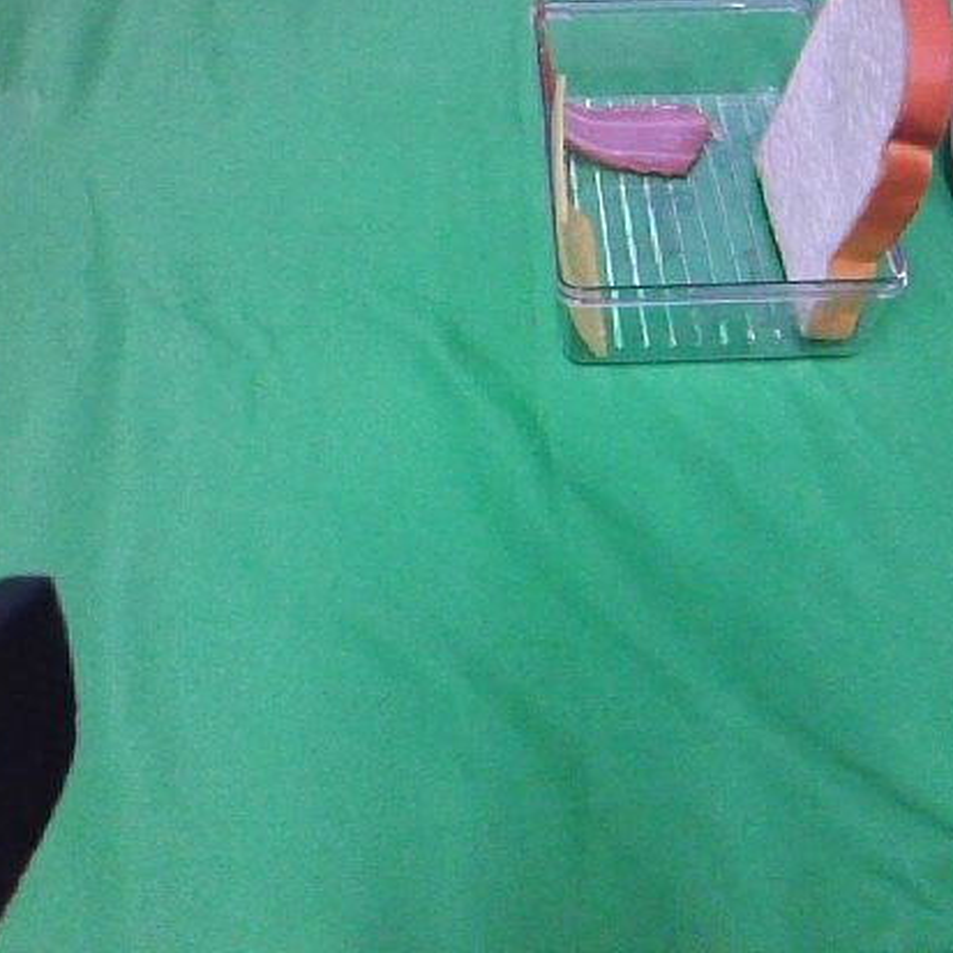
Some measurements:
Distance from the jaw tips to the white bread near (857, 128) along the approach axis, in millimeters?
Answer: Roughly 318 millimeters ahead of the tips.
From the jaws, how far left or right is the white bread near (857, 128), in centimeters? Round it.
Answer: From here, 13 centimeters to the right.
